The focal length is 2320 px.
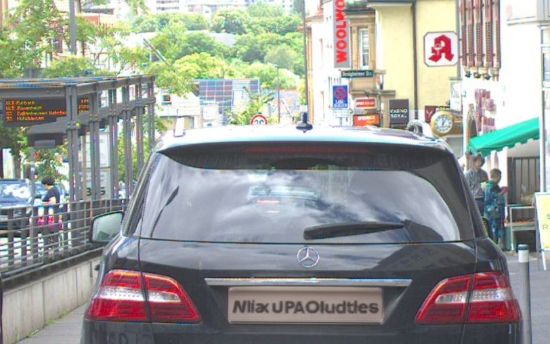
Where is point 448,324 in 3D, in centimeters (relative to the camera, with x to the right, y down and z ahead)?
(70, 61, 933)

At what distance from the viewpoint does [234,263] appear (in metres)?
9.30

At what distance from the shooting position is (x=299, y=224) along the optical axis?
936cm

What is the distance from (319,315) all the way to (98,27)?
3778cm

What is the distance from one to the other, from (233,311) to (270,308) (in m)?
0.15

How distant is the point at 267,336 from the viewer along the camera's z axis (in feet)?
30.5

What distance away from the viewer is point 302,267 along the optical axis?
9257mm

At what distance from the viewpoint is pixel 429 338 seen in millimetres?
9314

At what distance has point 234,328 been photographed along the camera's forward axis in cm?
930

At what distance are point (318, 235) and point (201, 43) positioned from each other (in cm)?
3951

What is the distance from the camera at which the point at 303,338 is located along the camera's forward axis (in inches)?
368

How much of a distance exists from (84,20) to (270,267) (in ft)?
123

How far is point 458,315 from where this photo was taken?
9356 mm

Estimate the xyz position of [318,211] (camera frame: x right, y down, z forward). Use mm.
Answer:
(177, 157, 9331)

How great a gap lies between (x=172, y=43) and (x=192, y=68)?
2577mm

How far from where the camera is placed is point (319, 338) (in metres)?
9.30

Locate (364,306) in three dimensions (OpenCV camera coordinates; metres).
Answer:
(0.36, 0.54, 9.38)
